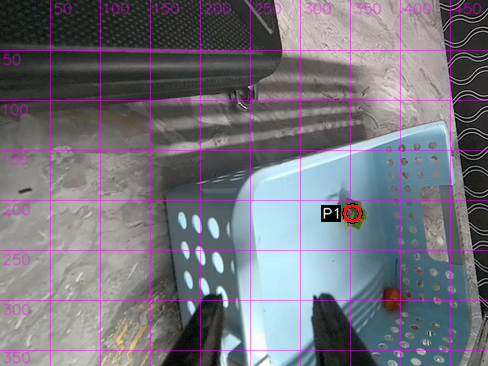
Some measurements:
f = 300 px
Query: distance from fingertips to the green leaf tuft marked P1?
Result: 23.0 centimeters from the fingertips.
